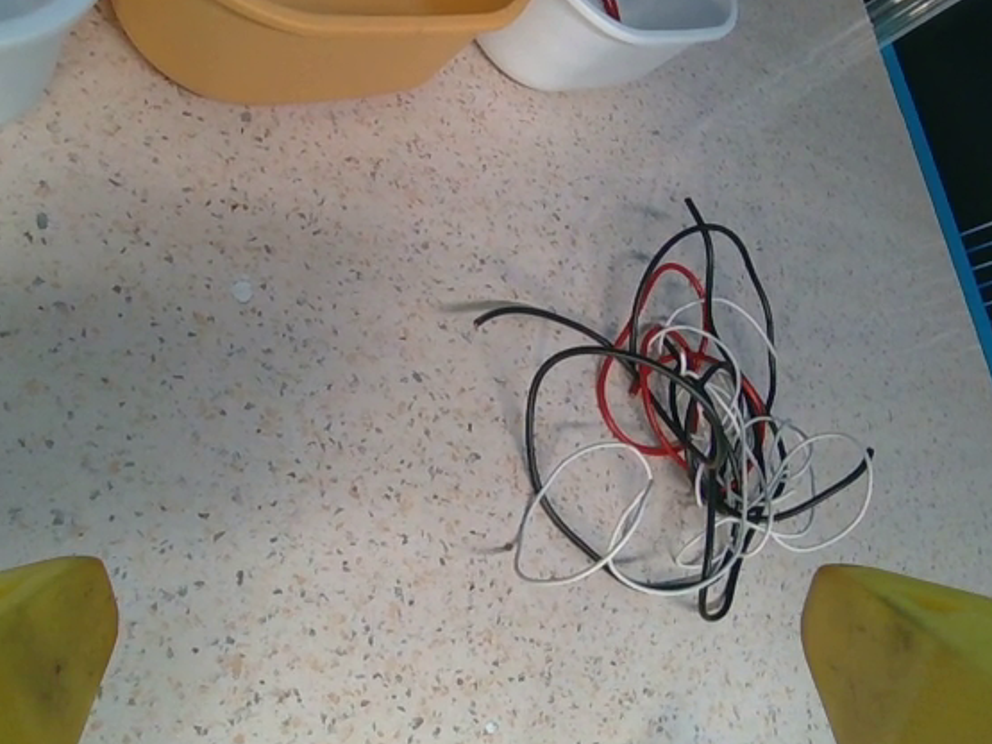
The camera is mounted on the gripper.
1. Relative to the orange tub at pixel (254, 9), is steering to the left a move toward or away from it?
Toward.
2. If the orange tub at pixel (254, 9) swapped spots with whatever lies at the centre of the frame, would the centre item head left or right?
Left.
